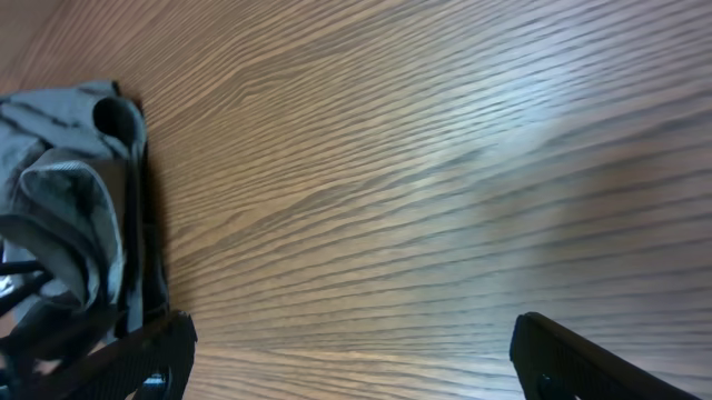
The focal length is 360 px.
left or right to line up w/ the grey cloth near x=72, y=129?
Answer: left
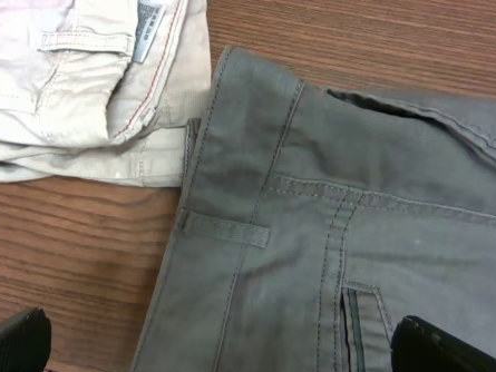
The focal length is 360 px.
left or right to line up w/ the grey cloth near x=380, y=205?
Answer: right
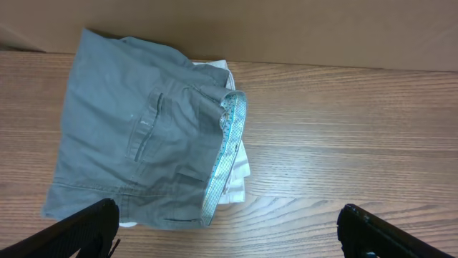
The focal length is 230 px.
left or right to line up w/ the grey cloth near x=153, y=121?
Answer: left
